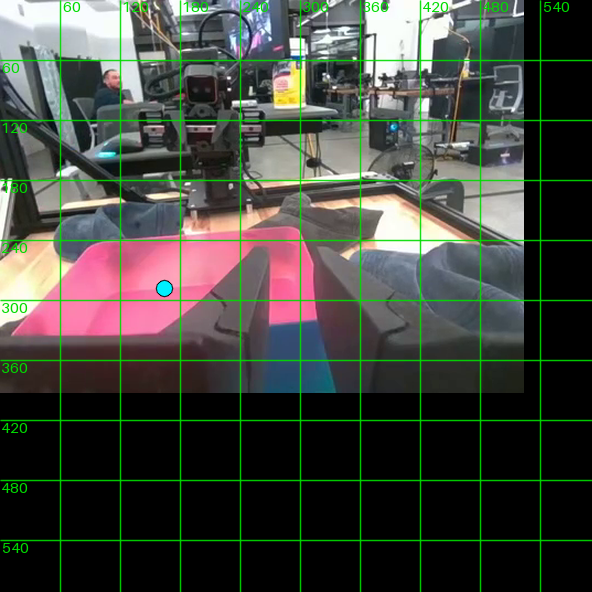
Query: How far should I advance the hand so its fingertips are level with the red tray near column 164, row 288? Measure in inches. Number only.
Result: 11.6
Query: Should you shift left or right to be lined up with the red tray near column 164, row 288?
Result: left
